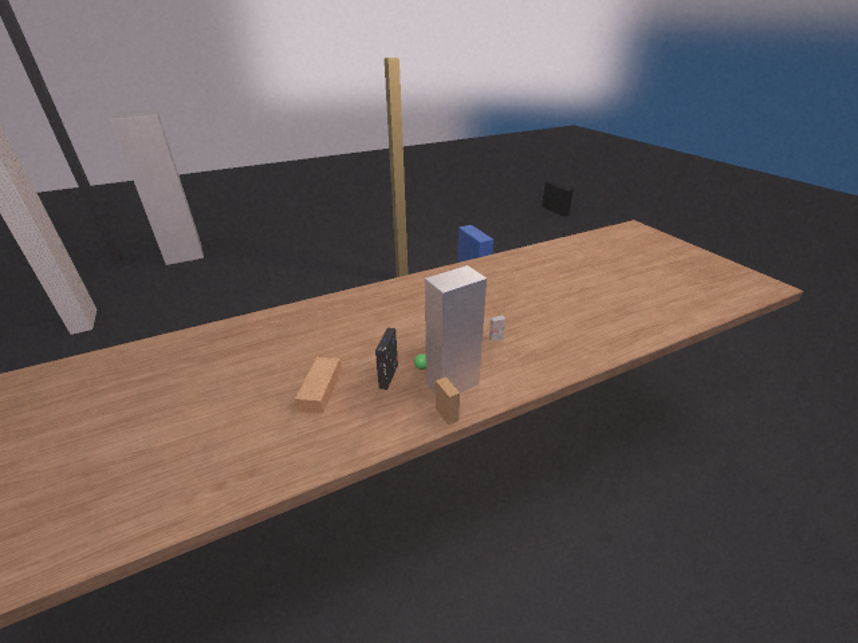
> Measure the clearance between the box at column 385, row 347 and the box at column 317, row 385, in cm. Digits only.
8.6
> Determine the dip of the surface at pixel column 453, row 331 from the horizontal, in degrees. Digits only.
90
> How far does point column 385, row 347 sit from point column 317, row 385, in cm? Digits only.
14.4
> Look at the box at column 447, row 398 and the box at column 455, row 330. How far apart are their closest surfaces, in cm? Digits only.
1.0
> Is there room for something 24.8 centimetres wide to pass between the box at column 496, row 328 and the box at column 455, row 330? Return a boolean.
False
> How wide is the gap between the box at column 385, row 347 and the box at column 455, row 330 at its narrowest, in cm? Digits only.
6.9
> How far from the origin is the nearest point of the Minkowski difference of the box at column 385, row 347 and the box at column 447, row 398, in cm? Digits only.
10.4
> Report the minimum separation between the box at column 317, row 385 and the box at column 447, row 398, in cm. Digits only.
19.9
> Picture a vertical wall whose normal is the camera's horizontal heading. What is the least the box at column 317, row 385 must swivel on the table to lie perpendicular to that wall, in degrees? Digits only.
7
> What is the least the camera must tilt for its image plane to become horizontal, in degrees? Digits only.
56
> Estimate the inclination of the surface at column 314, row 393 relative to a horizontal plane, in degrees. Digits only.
2
